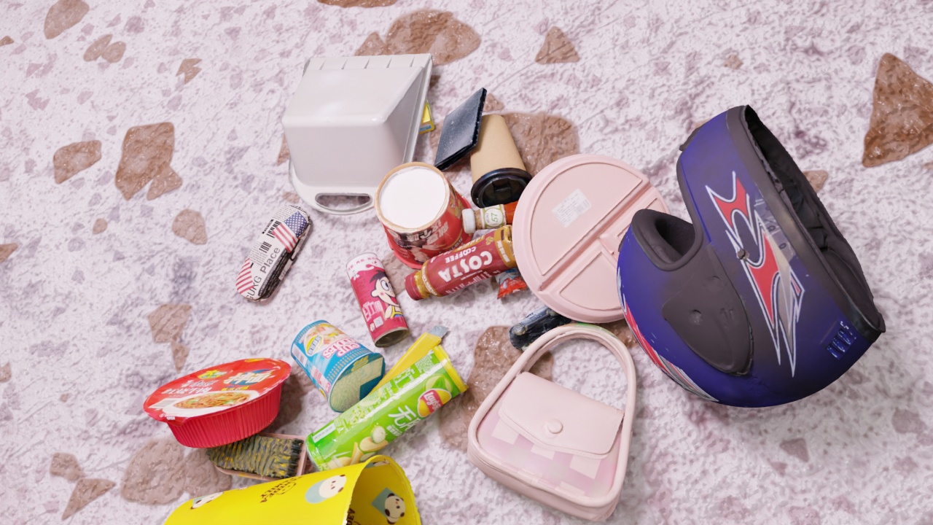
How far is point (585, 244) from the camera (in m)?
0.871
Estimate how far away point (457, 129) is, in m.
0.997
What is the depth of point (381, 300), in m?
0.933
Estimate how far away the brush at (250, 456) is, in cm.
90.6
